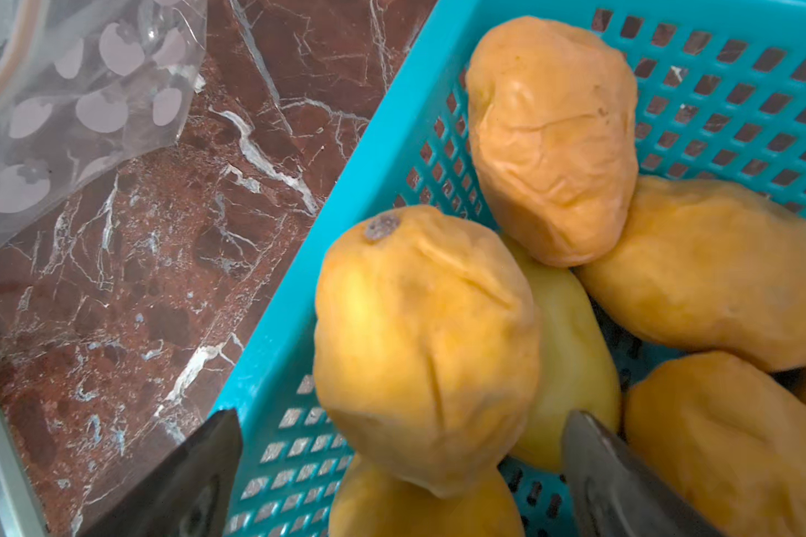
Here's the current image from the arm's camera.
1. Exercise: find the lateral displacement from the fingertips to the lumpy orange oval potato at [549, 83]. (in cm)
right by 4.5 cm
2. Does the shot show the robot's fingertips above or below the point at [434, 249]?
below
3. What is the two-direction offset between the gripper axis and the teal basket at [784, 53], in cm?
right by 12.5 cm, up by 7.7 cm
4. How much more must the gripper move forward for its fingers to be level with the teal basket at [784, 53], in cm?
about 6.9 cm
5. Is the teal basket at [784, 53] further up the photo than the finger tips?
yes
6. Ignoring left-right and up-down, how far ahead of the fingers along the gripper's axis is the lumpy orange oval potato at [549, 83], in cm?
about 5.7 cm
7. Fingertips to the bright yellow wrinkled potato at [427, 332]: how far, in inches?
about 1.2 in
